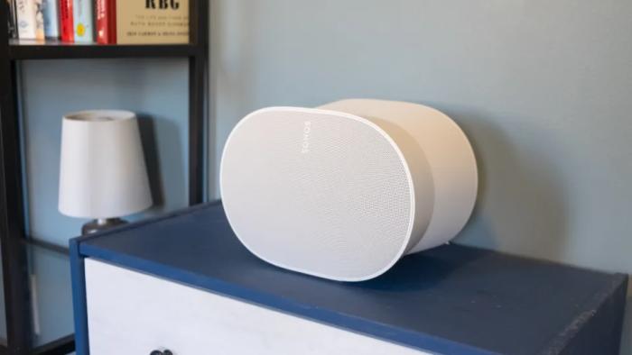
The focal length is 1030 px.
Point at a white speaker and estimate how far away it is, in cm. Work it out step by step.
Pixel: (346, 186)
Opposite edges: (221, 193), (476, 177)
Size in pixels = sqrt((476 - 221)^2 + (193 - 177)^2) = 256 px
True size: about 28.6 cm
Distance from the camera = focal length * true size / size in pixels = 1030 * 28.6 / 256 = 115.1 cm
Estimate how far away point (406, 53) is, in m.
1.335
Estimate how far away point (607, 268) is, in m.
1.250
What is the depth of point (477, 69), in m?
1.290
